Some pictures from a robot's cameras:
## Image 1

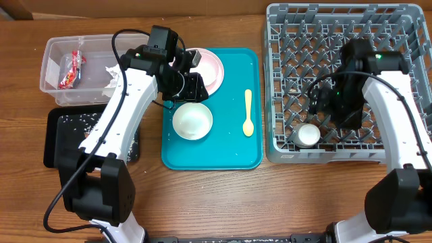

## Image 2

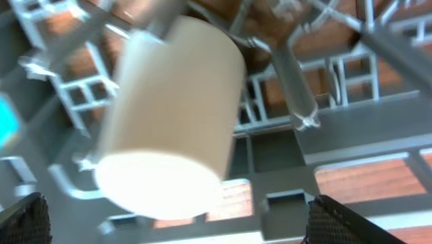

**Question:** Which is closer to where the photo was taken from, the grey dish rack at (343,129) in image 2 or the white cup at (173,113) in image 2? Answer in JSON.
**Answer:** {"value": "white cup"}

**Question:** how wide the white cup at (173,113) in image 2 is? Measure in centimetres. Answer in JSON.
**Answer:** {"value_cm": 6.0}

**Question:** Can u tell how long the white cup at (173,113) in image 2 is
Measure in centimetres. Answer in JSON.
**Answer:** {"value_cm": 10.1}

